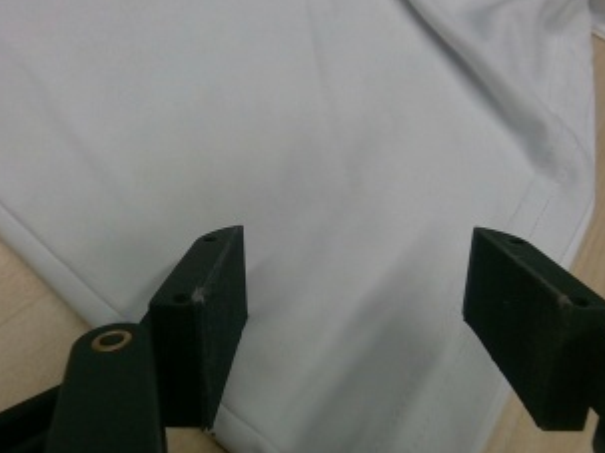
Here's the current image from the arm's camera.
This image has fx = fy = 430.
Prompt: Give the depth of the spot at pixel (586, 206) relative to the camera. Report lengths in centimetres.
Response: It's 15.6 cm away.

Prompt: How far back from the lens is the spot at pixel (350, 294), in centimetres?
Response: Maybe 12.0 cm.

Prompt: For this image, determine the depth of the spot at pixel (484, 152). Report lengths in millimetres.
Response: Approximately 157 mm.

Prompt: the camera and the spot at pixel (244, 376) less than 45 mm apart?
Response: No

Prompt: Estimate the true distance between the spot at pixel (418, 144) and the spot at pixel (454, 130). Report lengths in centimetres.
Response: About 1.8 cm apart.

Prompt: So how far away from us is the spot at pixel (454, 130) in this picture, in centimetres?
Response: Maybe 15.8 cm.

